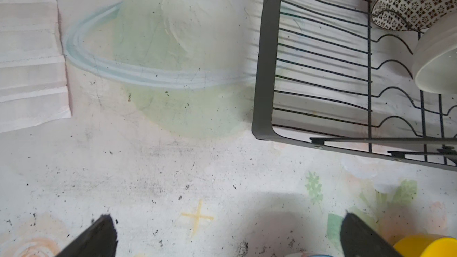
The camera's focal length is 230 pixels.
lateral gap from the fingertips to the dish rack at (338, 99) - right: 147 millimetres
the dish rack at (338, 99) ahead of fingertips along the gripper's axis - 205 millimetres
